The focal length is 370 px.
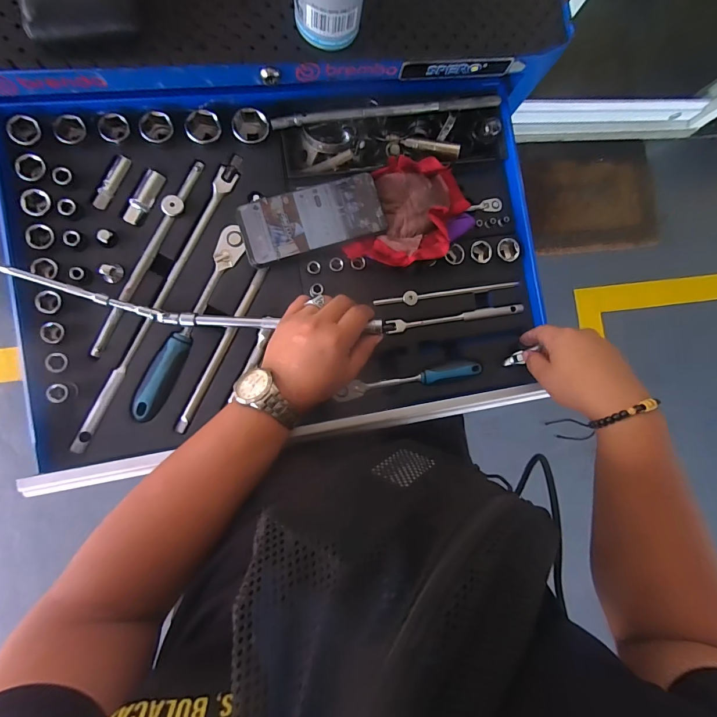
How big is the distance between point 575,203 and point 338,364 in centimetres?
139.3

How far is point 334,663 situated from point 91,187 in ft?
1.61

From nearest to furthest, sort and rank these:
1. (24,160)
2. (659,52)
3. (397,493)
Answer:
1. (397,493)
2. (24,160)
3. (659,52)

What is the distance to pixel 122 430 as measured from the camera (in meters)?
0.41

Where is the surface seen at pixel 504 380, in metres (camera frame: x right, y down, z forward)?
(0.182, 0.028, 0.469)

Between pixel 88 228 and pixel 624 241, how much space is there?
1665 millimetres

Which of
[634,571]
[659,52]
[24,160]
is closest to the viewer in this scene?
[634,571]

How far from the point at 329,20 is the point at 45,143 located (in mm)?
318

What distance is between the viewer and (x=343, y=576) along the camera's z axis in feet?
0.57

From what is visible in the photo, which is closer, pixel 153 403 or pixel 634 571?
pixel 634 571

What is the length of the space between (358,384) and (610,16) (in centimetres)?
208.3

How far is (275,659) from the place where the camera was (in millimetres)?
157

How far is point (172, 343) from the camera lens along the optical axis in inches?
16.39

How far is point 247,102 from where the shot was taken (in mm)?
433

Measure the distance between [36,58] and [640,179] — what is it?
1.74m

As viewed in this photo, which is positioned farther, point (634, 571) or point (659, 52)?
point (659, 52)

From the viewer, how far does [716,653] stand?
288 mm

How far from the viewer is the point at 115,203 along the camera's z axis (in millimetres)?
414

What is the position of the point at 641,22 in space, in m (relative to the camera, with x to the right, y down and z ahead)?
(1.151, -1.366, 1.522)

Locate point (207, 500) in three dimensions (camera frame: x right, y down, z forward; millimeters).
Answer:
(-135, 127, 336)

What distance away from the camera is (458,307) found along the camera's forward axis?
470mm

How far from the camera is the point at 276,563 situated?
0.18 meters
